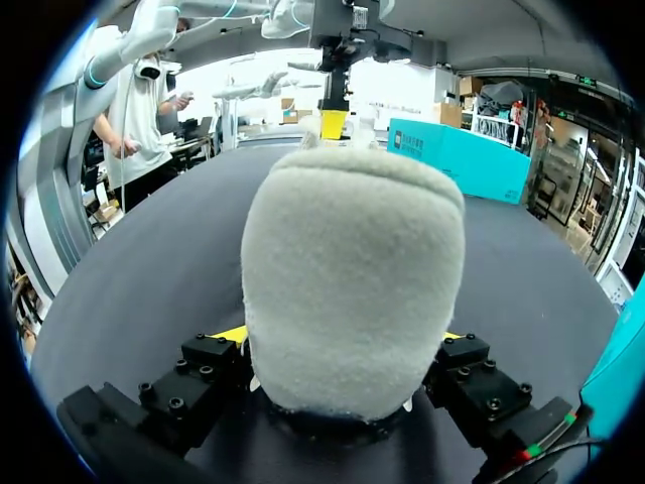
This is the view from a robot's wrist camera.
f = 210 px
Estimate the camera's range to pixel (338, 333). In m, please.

Pixel (338, 333) sits about 0.054 metres away.

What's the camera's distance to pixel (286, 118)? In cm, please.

I'd say 351.0 centimetres.

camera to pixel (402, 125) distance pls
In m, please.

I'd say 0.515 metres.

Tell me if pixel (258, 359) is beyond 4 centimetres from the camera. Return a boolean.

True

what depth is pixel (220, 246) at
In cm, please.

The depth is 20.6 centimetres.

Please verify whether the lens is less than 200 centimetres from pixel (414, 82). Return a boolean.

False

